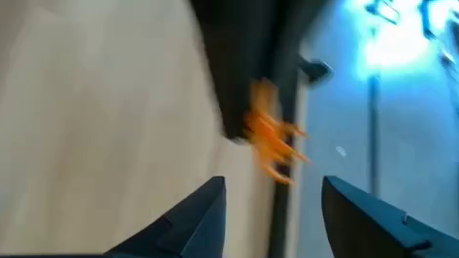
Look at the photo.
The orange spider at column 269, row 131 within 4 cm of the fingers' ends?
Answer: Yes.
